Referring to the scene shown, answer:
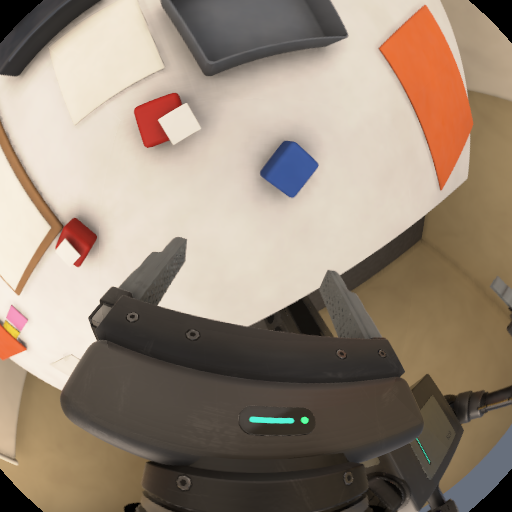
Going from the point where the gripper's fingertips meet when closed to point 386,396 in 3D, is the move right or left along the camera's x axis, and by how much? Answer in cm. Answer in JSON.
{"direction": "right", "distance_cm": 4.1}

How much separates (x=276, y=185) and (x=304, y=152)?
2.12 inches

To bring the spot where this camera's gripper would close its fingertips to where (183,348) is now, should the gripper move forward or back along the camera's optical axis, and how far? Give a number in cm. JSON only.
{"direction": "back", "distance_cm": 10.2}

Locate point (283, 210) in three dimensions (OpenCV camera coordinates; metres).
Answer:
(0.041, -0.067, 0.290)

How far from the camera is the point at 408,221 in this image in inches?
15.65

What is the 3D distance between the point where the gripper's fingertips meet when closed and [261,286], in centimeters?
22.0

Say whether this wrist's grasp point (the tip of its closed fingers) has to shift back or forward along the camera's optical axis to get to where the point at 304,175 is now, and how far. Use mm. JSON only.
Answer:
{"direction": "forward", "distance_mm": 77}

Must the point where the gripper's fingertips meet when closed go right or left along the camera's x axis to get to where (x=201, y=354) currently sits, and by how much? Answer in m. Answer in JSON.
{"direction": "left", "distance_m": 0.016}

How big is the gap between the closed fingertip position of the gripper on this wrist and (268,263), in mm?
189

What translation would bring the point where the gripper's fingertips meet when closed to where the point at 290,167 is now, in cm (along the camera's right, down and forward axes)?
(4.0, -11.2, 6.7)

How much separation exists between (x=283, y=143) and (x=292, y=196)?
2.74 inches

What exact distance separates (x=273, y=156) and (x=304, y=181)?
50 mm

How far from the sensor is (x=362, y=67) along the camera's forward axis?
0.178m

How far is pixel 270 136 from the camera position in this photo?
223 mm

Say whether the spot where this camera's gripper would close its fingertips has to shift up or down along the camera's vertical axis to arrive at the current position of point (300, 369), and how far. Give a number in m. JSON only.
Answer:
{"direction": "down", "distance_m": 0.027}

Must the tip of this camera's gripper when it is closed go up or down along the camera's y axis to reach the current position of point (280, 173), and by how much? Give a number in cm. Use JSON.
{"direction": "up", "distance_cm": 10.5}

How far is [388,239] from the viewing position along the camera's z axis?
408 mm

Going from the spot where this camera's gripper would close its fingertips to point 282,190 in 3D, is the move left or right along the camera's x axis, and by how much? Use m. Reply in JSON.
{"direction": "right", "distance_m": 0.032}

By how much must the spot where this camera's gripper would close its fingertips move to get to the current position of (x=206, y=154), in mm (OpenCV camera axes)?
(-61, -130, 64)

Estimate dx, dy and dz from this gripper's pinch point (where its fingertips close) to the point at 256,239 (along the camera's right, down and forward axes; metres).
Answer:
(0.000, -0.033, 0.154)
